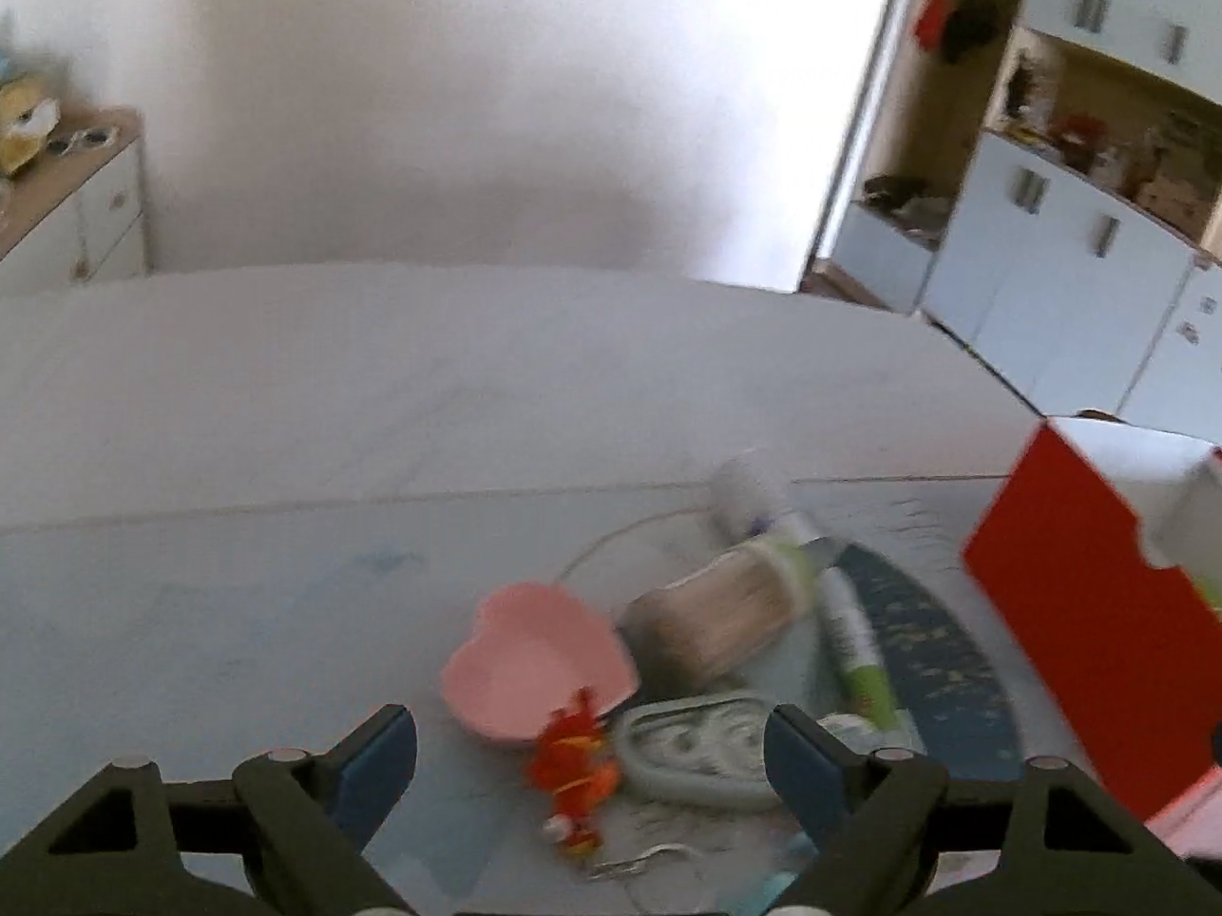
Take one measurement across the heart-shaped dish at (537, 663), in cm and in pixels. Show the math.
True span ≈ 7.2 cm
Edges: (441, 691), (614, 628)
Span in the image = √((614 - 441)² + (691 - 628)²) = 184 px
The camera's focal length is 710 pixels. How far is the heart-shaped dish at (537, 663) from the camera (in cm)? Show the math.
Depth = focal length × true span / span in the image = 710 × 7.2 / 184 = 27.8 cm
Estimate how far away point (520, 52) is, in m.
0.919
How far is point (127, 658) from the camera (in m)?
0.248
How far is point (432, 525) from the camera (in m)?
0.346
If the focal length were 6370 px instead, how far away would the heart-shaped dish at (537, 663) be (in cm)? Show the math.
Depth = focal length × true span / span in the image = 6370 × 7.2 / 184 = 249.3 cm
